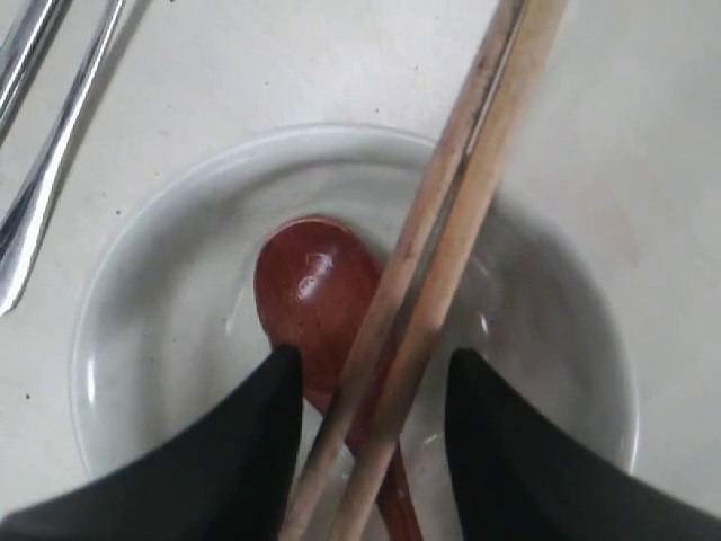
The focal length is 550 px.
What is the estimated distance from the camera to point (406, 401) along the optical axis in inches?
4.62

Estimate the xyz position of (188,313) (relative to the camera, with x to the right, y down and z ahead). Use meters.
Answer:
(-0.049, 0.019, 0.160)

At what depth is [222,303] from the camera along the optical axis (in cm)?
16.9

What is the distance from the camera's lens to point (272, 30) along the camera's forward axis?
0.562ft

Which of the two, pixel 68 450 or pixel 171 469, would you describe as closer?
pixel 171 469

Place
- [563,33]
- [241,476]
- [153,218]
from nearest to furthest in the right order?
[241,476] < [153,218] < [563,33]

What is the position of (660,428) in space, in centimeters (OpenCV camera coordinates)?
(9.2, 5.6, 17.2)

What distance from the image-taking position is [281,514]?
103mm

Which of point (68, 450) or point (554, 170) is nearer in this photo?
point (554, 170)

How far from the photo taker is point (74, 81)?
0.18 m

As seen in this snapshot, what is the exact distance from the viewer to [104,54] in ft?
0.59

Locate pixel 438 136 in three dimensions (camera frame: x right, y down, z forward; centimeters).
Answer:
(2.4, -3.4, 16.8)

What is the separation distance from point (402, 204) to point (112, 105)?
10.2 centimetres

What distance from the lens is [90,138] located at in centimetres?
18.6

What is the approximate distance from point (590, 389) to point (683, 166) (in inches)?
2.97

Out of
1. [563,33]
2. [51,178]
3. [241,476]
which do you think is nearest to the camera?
[241,476]

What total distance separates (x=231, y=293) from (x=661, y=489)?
0.15 metres

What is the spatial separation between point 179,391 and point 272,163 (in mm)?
77

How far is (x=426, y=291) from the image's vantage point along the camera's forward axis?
11.3 cm

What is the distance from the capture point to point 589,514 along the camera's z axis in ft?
0.20

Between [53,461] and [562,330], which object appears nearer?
[562,330]

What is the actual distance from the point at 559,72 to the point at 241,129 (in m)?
0.10
